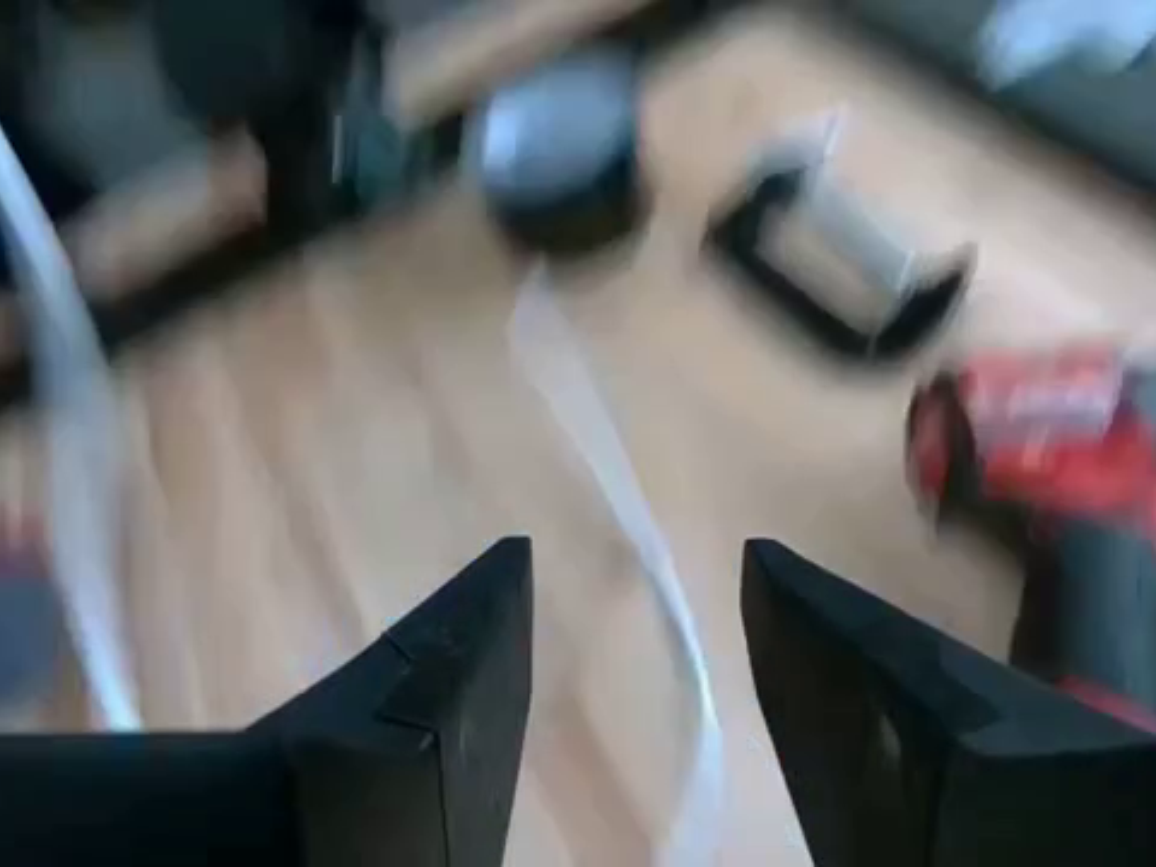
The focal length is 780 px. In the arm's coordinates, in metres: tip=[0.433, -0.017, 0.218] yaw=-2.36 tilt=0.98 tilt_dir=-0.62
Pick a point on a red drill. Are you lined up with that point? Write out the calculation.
Red drill: pixel (1087, 453)
Where the gripper would land if lowered straight down: (746, 815)
Gap right in the picture ≈ 0.142 m
Gap up in the picture ≈ 0.110 m
Picture right, in the arm's axes = (cos(yaw), sin(yaw)) = (cos(-2.36), sin(-2.36)) = (-0.710, -0.704)
Picture up, in the arm's axes = (-sin(yaw), cos(yaw)) = (0.704, -0.710)
Move = gap right · picture right + gap up · picture up = 0.142 · (-0.710, -0.704) + 0.110 · (0.704, -0.710) = (-0.023, -0.178) m
New position = tip + move = (0.433, -0.017) + (-0.023, -0.178) = (0.410, -0.195) m
Distance to move = √((-0.023)² + (-0.178)²) = 0.179 m
Lined up (within 0.02 m)? 0.179 ≥ 0.02, so no
